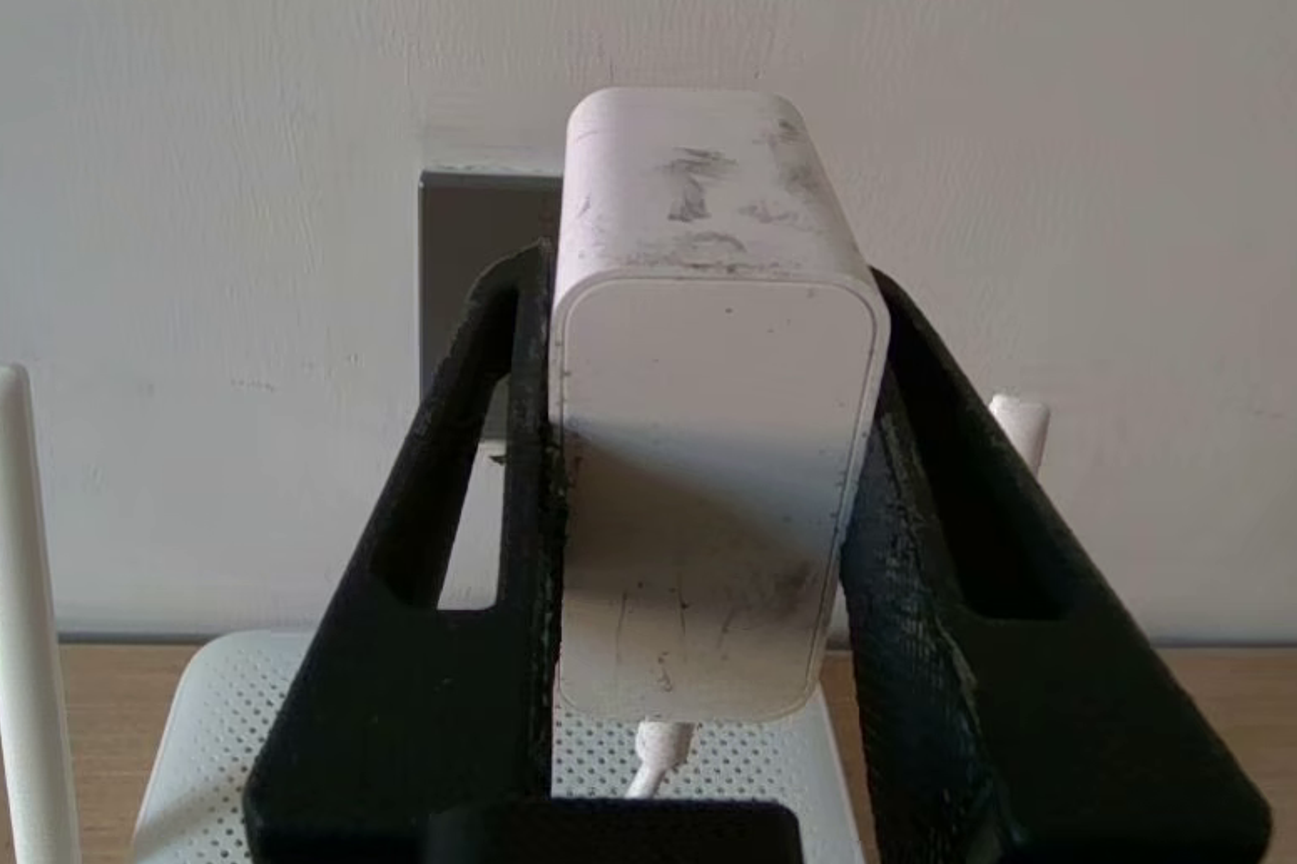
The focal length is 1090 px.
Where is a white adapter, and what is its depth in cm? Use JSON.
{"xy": [721, 313], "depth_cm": 9.1}
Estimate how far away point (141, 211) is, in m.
0.288
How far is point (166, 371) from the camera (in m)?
0.314
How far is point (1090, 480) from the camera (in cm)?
38.0
